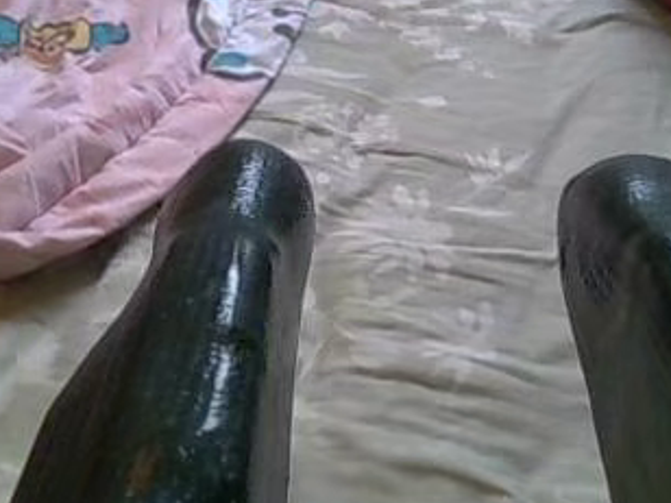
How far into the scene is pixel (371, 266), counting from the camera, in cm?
Approx. 55.8 cm
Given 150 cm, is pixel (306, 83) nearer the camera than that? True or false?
True
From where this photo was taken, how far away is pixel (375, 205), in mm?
Approx. 600 mm
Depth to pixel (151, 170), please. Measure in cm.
Approx. 58.4 cm
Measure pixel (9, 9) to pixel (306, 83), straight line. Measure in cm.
Approx. 24.6 cm
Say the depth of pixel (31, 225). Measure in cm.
Approx. 53.0 cm
